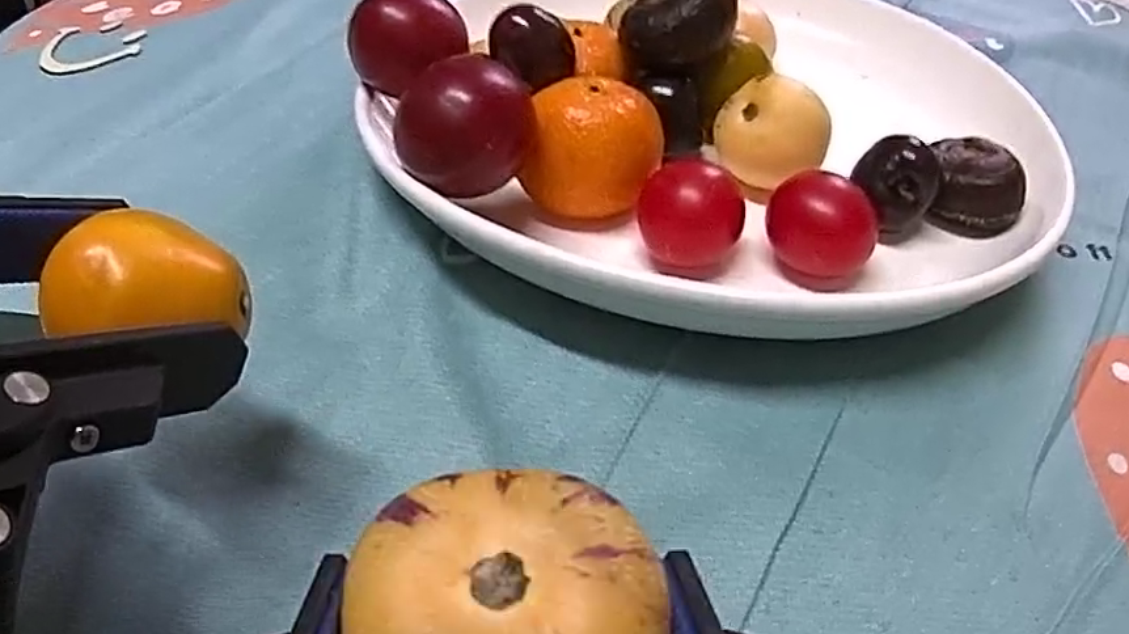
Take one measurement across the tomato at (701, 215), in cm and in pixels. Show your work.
True size ≈ 3.0 cm
Edges: (637, 215), (744, 215)
Apparent size = 744 − 637 = 107 px
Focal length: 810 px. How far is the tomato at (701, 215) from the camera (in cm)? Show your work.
Distance = focal length × true size / apparent size = 810 × 3.0 / 107 = 22.7 cm
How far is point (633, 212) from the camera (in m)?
0.248
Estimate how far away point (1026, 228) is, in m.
0.217
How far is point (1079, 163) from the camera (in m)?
0.287
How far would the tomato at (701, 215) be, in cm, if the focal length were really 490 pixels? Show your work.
Distance = focal length × true size / apparent size = 490 × 3.0 / 107 = 13.7 cm
